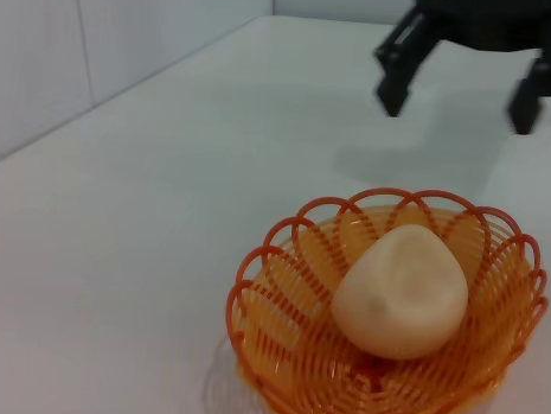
Find the distance between the surface at column 471, row 279 and the camera. Use inches. Leave out the unit.

14.8

Does the surface at column 306, row 23 appear deeper in the image than the surface at column 222, row 286? True or false?

True.

Of the two, the surface at column 251, row 18 and the surface at column 194, row 260, which is closest to the camera?

surface at column 194, row 260

How far apart are the surface at column 471, row 279 and the surface at column 75, row 338 in real space, point to point (inches)? Leave out the unit.

8.0

